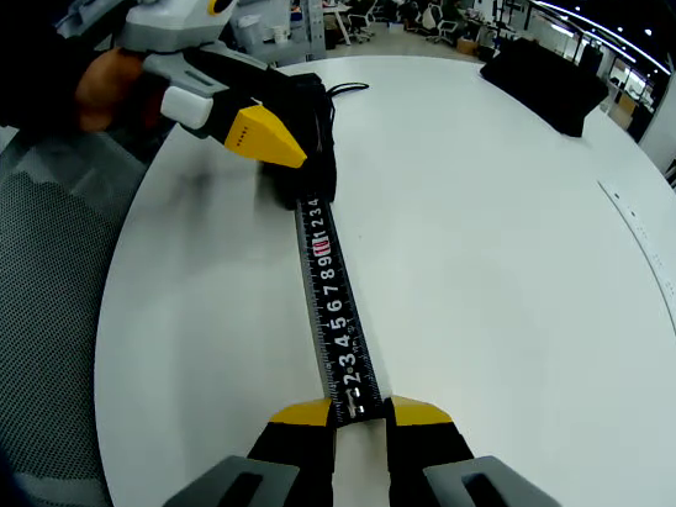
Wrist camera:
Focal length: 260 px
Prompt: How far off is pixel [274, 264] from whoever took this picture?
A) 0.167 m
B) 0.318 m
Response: A

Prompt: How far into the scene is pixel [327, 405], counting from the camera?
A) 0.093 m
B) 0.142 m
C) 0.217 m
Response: A

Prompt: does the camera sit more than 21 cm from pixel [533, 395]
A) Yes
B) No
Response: B

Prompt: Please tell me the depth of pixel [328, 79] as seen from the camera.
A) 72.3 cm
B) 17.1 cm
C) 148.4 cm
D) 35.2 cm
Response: D

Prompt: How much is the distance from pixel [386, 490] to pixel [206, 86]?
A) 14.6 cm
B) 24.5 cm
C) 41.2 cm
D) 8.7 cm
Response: B

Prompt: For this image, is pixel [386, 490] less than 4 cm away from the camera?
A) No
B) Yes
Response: A

